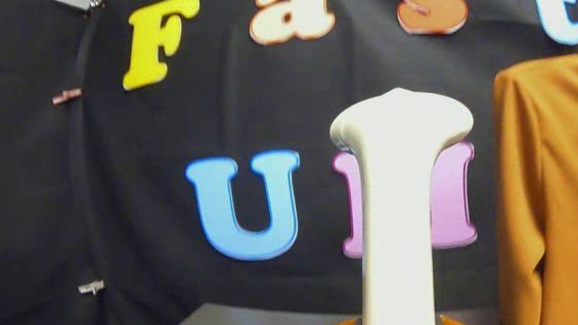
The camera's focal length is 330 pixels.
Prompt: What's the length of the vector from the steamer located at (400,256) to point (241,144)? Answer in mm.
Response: Approximately 763 millimetres.

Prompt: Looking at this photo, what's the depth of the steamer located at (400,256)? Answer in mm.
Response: About 124 millimetres.

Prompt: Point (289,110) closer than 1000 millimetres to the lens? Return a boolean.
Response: True

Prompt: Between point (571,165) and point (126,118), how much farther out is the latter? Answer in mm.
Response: Roughly 689 millimetres farther from the camera.

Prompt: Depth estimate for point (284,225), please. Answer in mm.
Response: 851 millimetres from the camera.

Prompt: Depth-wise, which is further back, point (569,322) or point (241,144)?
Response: Point (241,144) is more distant.

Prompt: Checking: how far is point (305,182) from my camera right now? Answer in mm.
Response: Roughly 838 millimetres.

